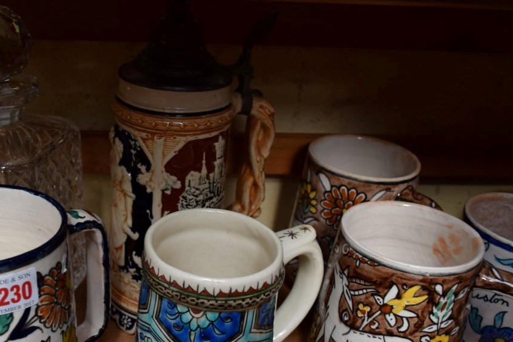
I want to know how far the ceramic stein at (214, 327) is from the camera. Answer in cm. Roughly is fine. Approximately 49 cm.
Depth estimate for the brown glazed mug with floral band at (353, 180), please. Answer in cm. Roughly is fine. The brown glazed mug with floral band at (353, 180) sits about 60 cm away.
